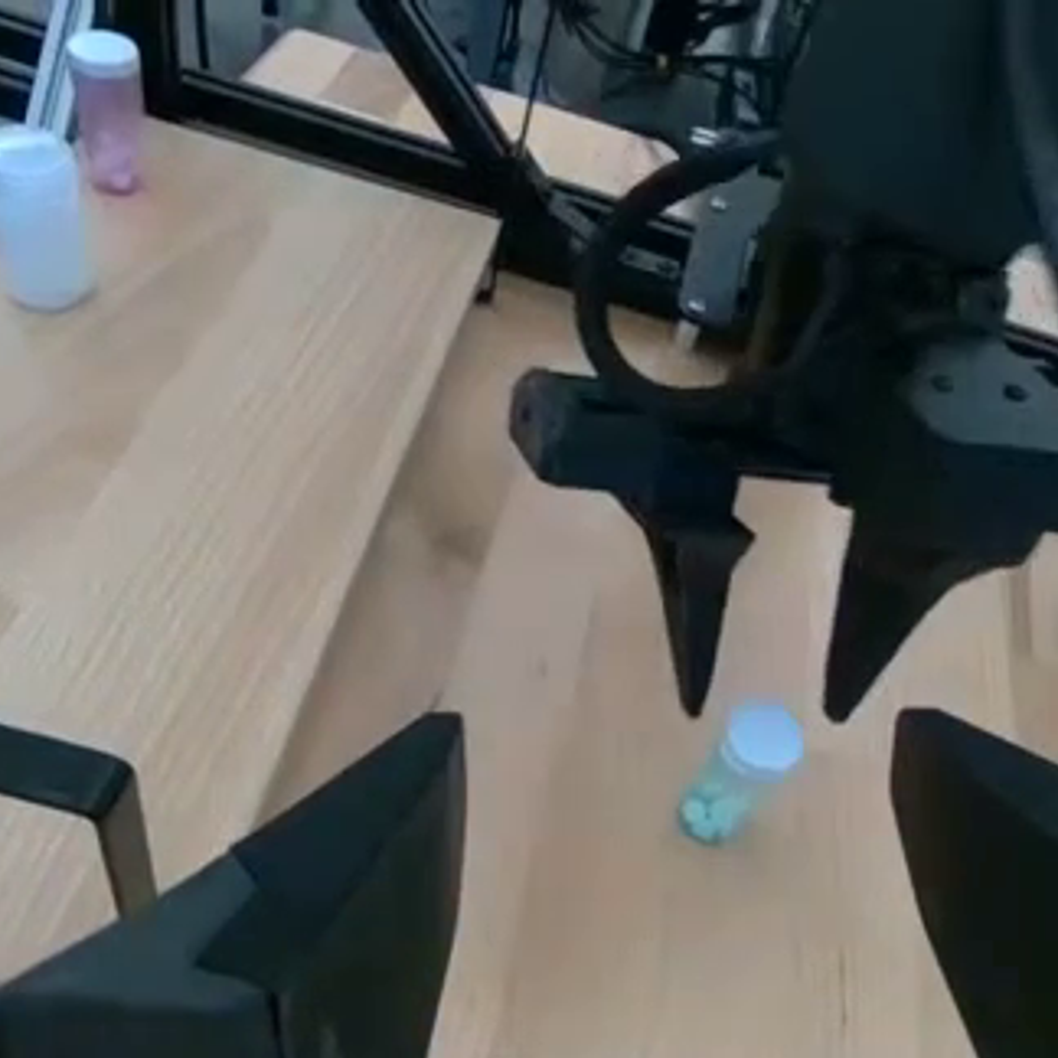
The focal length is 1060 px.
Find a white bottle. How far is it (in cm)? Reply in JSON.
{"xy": [24, 158], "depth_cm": 37.7}
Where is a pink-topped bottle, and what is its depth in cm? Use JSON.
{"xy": [96, 50], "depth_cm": 43.4}
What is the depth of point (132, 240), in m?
0.454
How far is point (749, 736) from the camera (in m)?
0.343
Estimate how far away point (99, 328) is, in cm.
41.5
